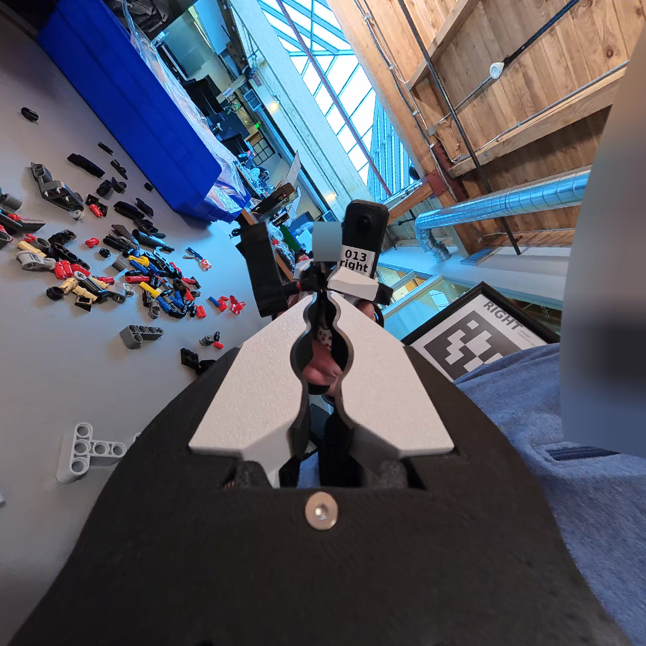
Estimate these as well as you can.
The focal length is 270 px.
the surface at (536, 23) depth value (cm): 224
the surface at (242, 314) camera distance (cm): 42
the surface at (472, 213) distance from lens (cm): 306
